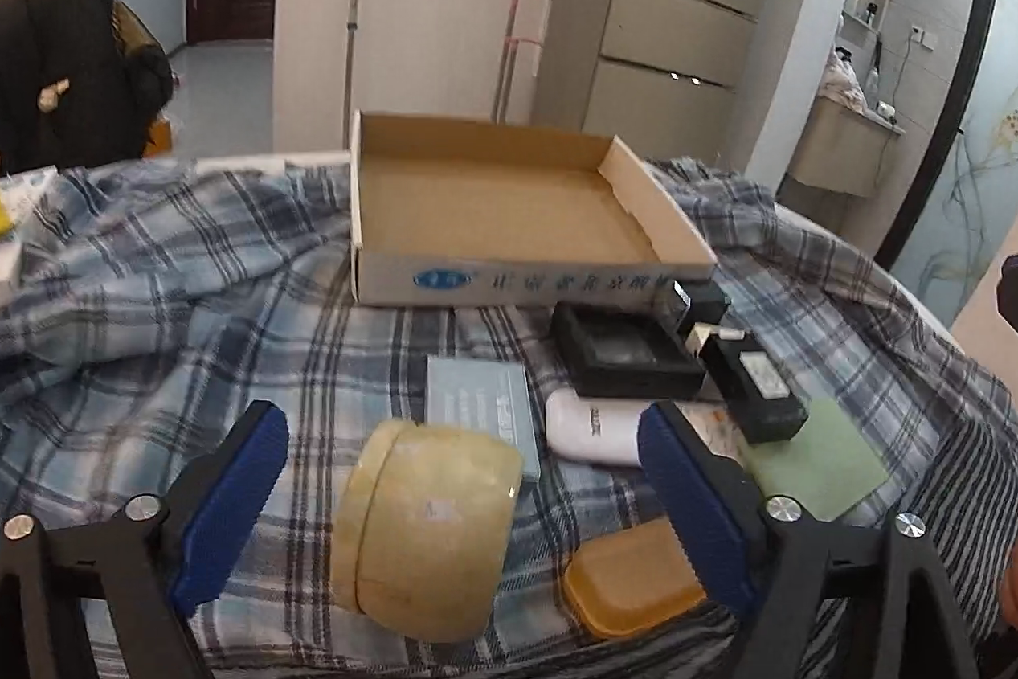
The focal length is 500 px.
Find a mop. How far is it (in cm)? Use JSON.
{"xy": [354, 8], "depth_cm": 141.6}
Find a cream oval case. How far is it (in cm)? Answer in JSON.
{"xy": [424, 524], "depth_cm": 11.4}
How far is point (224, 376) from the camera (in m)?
0.212
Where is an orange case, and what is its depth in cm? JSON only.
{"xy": [633, 580], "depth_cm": 14.4}
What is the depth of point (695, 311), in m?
0.284
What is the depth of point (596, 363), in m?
0.223
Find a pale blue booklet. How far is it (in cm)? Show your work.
Pixel: (480, 403)
Edge pixels: (424, 415), (533, 421)
Size in the image = sqrt((533 - 424)^2 + (421 - 415)^2) = 109 px
True size: about 4.8 cm
Distance from the camera = focal length * true size / size in the image = 500 * 4.8 / 109 = 22.0 cm
